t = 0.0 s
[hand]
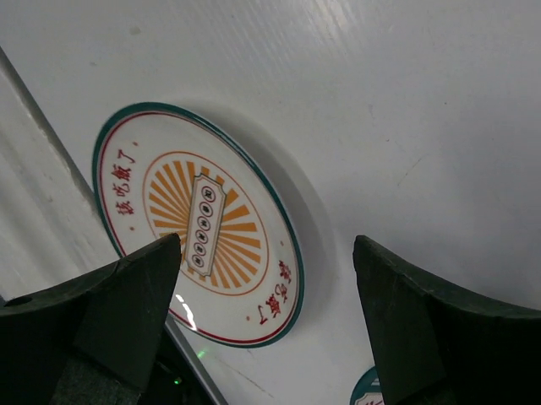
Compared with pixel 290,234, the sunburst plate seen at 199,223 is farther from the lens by 6.3 centimetres.
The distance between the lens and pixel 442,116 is 14.2 centimetres.
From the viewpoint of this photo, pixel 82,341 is 7.6 centimetres away.
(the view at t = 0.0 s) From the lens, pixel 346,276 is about 20.5 centimetres away.
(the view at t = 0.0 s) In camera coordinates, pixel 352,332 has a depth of 22.2 centimetres.
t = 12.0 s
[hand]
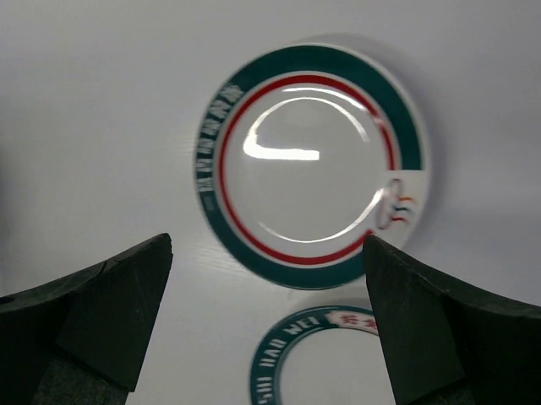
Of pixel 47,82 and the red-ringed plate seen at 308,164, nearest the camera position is the red-ringed plate seen at 308,164.
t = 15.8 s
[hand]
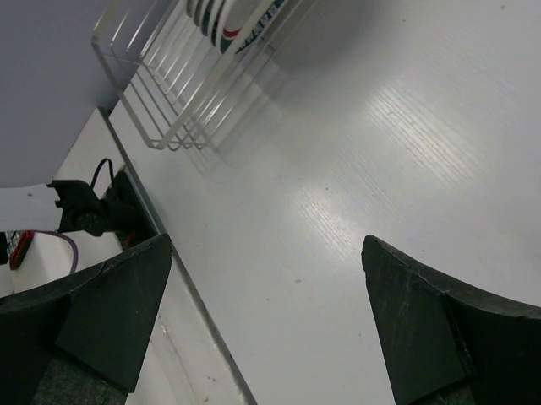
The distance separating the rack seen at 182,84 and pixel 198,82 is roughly 4.2 centimetres.
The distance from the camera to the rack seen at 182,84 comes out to 60.9 centimetres.
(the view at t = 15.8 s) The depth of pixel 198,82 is 58.6 centimetres.
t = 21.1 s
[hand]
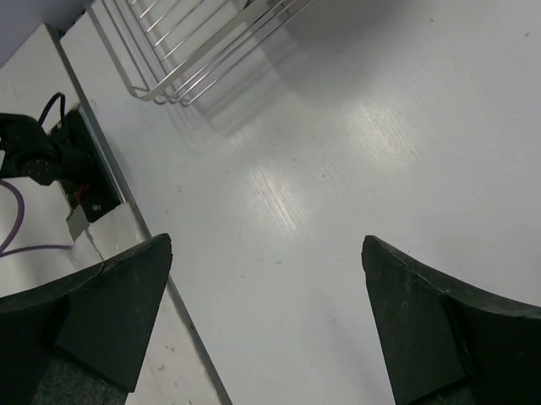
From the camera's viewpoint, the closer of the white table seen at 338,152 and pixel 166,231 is the white table seen at 338,152.
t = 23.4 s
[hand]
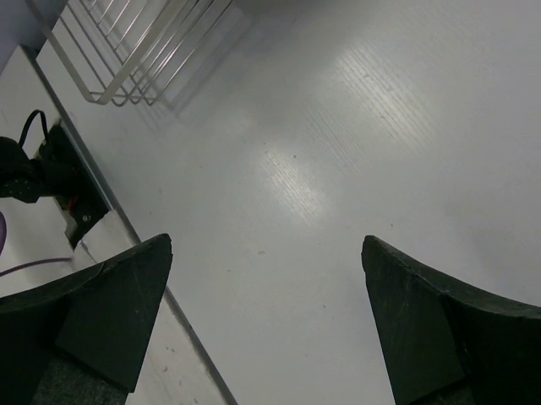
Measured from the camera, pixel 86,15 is 55.2 centimetres away.
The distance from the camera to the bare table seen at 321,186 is 39.0 centimetres.
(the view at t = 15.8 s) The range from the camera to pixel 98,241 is 72.7 centimetres.
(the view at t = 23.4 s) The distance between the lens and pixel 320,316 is 39.7 centimetres.
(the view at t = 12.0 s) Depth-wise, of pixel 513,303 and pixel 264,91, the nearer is pixel 513,303.
